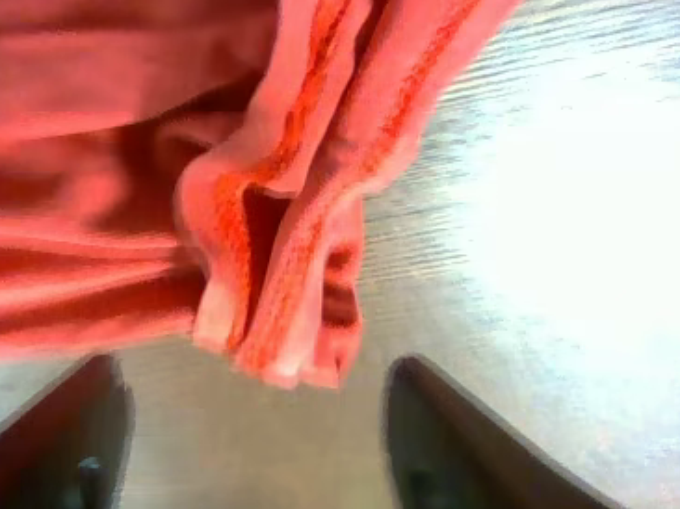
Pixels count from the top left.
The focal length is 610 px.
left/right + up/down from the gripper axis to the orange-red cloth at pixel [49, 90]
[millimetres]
It's 48 mm left and 37 mm up.
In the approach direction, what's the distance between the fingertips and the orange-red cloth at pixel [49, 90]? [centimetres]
6.8 cm or so.
